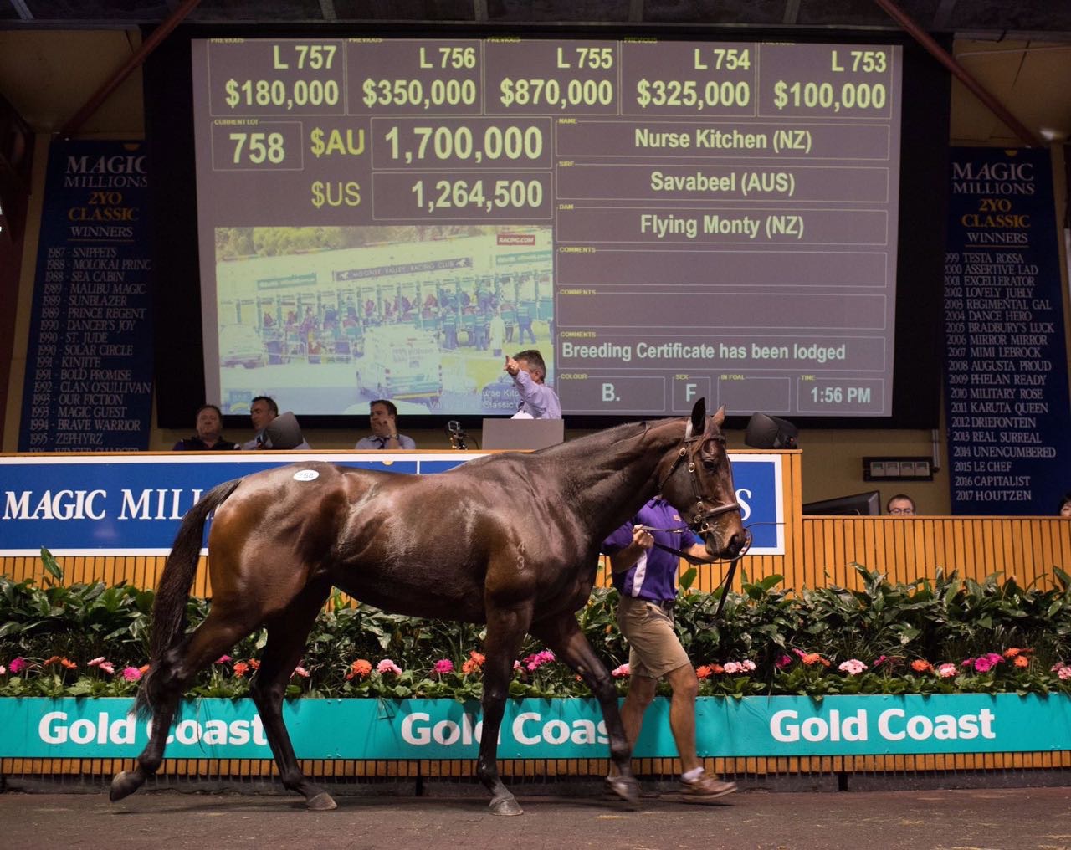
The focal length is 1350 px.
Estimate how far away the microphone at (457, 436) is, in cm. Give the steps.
Edges: (453, 419), (461, 450)
Real size parallel to the image plane: about 22.1 cm
Size in the image = sqrt((461 - 453)^2 + (450 - 419)^2) = 32 px
Distance from the camera = focal length * real size / size in the image = 1350 * 22.1 / 32 = 932.3 cm
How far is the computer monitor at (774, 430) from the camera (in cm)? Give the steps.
Edges: (745, 430), (797, 430)
Real size parallel to the image plane: about 34.9 cm
Size in the image = 797 - 745 = 52 px
Distance from the camera = focal length * real size / size in the image = 1350 * 34.9 / 52 = 906.1 cm
